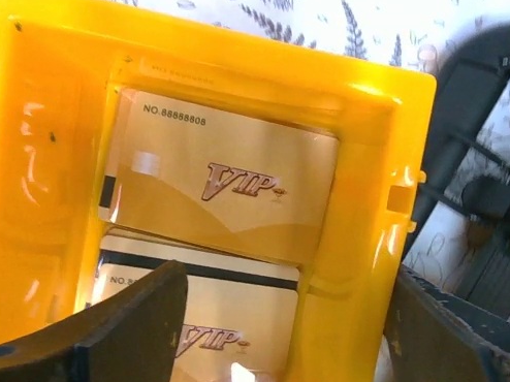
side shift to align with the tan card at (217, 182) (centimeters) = 2.3 left
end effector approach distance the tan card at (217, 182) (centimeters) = 2.8
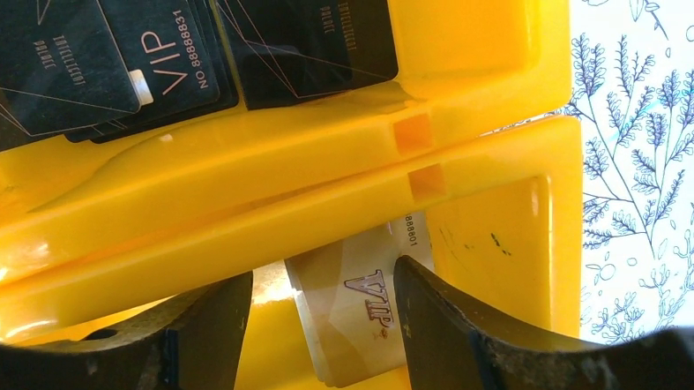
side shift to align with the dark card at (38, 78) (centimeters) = 8.9 left
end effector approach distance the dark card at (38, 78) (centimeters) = 2.8
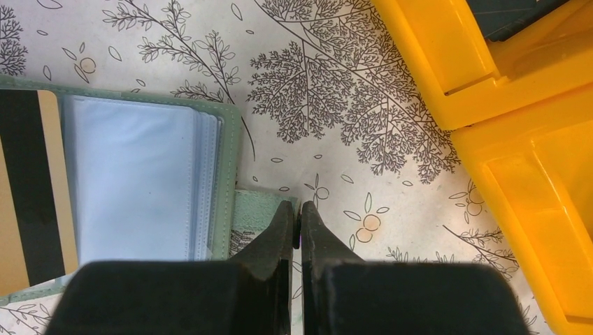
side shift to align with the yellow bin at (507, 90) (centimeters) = 7.6 right
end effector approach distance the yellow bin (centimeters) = 1.0
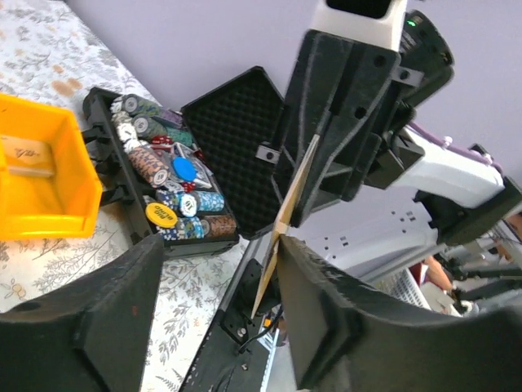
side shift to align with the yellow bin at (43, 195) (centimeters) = 25.0 left
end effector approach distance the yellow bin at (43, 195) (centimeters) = 23.0
